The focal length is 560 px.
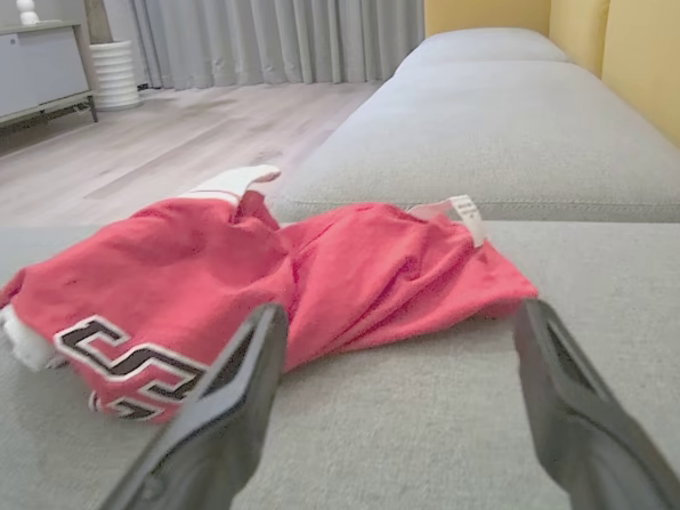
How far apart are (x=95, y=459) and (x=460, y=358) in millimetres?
178

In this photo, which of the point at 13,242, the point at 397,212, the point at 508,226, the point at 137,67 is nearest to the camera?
the point at 397,212

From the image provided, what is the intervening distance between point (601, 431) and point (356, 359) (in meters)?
0.225

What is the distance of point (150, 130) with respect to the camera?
2802mm

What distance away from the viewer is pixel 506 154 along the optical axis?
70.3cm

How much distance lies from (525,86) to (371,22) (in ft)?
8.970

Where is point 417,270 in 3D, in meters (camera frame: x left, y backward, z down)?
(-0.044, -0.318, 0.009)

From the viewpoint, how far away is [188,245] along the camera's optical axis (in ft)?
0.953

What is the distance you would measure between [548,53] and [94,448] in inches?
71.88

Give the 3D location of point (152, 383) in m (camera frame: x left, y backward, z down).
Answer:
(0.084, -0.259, 0.058)

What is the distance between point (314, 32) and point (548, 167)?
3336 mm

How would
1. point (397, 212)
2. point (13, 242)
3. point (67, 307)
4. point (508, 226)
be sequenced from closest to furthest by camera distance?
point (67, 307), point (397, 212), point (508, 226), point (13, 242)

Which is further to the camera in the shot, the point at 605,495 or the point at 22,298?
the point at 22,298

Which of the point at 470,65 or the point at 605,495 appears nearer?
the point at 605,495

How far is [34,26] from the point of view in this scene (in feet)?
8.742

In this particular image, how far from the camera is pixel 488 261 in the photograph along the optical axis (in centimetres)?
32.9

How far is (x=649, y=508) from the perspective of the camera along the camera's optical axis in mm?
61

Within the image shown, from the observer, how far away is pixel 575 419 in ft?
0.249

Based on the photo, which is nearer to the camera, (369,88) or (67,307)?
(67,307)

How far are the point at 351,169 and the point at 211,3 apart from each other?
3.503 meters

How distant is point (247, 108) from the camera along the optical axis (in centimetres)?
312.5

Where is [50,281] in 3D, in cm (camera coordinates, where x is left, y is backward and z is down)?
(13.1, -26.8, 1.2)

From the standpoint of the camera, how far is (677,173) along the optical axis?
2.105ft
